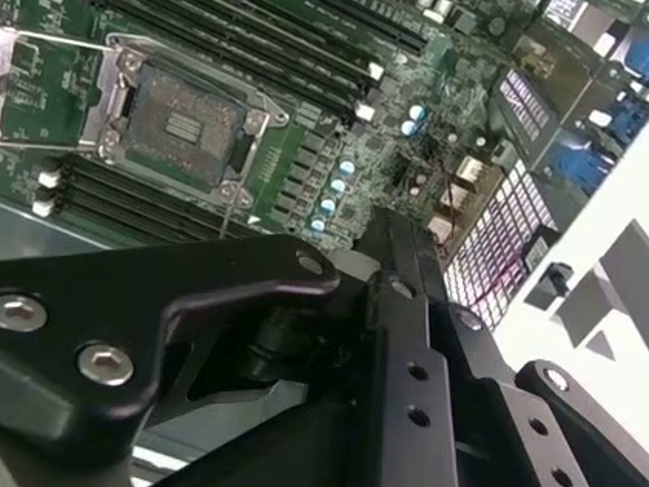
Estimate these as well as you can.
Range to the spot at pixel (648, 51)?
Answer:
20.1 centimeters
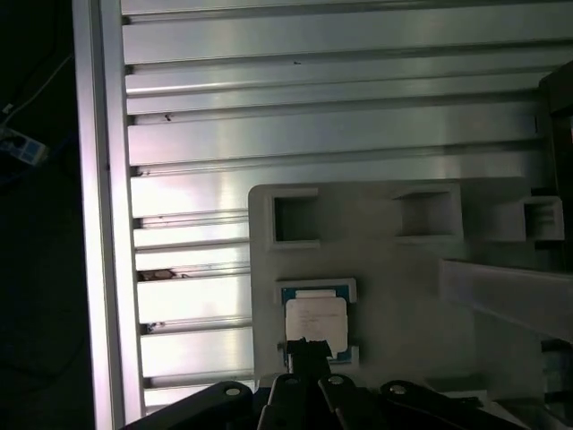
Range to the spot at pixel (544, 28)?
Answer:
28.0 centimeters
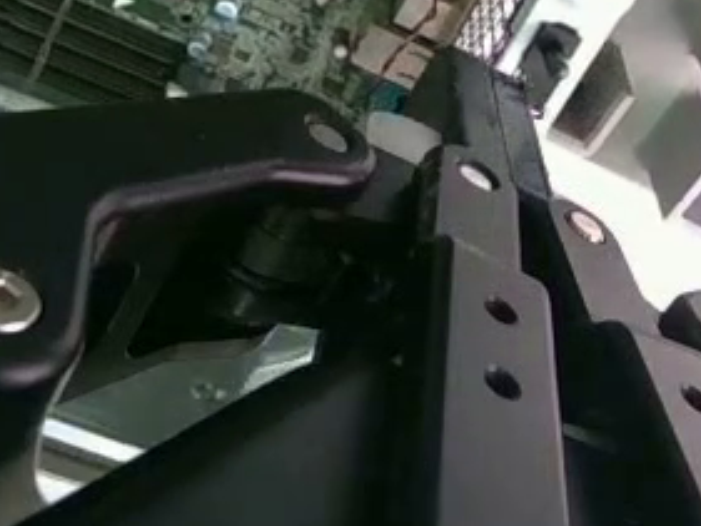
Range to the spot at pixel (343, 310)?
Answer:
11.4 centimeters
